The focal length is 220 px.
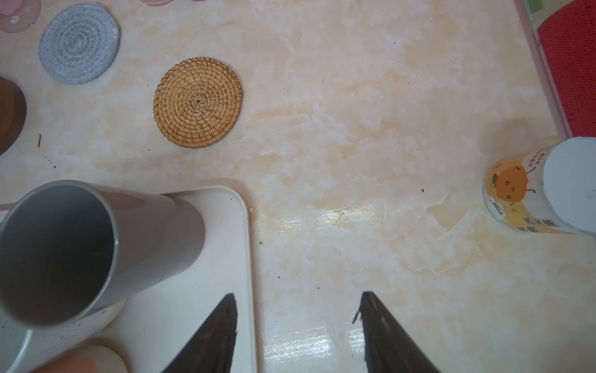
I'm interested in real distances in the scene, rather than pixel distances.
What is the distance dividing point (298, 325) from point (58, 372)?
0.195 m

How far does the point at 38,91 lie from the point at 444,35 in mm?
514

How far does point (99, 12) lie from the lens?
0.284m

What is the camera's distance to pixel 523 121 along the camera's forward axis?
0.807 ft

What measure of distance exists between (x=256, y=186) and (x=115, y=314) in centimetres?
17.8

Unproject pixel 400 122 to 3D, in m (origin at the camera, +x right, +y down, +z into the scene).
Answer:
(0.117, -0.069, 0.253)

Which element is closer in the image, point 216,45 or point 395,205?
point 395,205

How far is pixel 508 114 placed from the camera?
248mm

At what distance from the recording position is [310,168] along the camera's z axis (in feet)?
0.823

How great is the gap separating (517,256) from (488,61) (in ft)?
0.675

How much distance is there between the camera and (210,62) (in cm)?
26.7

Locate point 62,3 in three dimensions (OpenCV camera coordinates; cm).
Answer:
(-32.5, -23.5, 29.6)

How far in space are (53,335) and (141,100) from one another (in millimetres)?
228

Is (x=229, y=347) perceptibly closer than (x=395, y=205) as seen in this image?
Yes

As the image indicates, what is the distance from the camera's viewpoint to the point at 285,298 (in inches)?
9.24

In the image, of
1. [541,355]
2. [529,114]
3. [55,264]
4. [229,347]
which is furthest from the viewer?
[529,114]

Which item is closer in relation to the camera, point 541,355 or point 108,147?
point 541,355

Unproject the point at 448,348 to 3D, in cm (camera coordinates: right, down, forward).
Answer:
(14.6, 14.7, 22.2)

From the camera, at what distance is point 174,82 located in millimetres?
267

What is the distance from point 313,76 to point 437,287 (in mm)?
254

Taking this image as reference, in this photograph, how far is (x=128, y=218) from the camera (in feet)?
0.478

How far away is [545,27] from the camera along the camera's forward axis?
0.299 meters

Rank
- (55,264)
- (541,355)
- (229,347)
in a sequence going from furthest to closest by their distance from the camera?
(541,355)
(55,264)
(229,347)
